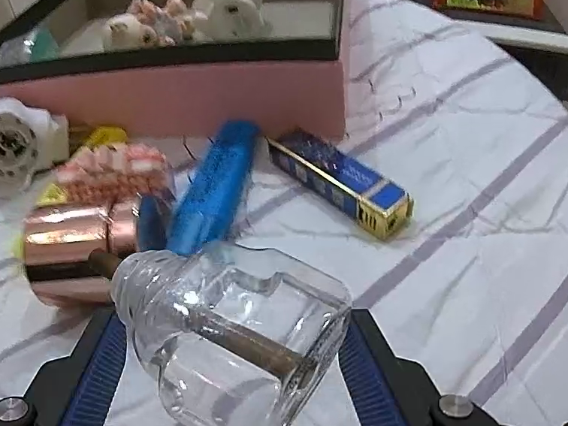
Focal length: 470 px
1 cm of clearance, enough for the blue carton? Return JSON.
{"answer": false}
Is it the blue carton or the bedside shelf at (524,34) that's closer to the camera? Return JSON.
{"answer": "blue carton"}
how far away is the blue highlighter from the camera in this shot
[centimetres] Round it. Return JSON.
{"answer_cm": 21}
